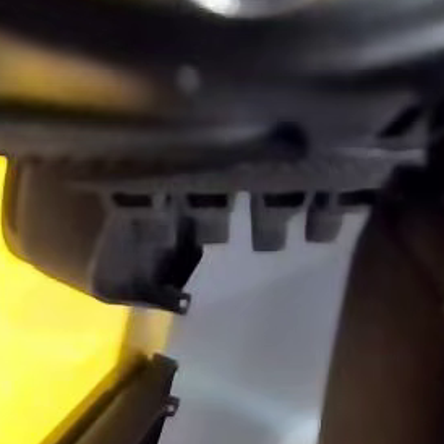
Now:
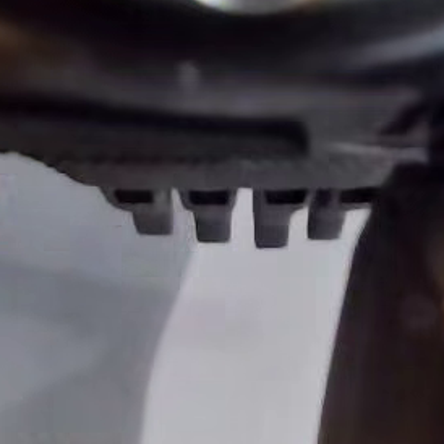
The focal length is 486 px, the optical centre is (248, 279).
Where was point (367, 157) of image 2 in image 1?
on the gripper
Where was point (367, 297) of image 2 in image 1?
on the gripper
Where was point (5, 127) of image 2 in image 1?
on the gripper
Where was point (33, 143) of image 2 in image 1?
on the gripper
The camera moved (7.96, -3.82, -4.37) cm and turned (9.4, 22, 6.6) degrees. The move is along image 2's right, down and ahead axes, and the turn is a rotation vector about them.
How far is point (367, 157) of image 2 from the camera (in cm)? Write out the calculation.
In image 1: it moves with the camera, so can't triangulate
Estimated depth ≈ 6.6 cm
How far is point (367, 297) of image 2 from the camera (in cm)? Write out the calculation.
In image 1: it moves with the camera, so can't triangulate
Estimated depth ≈ 6.1 cm
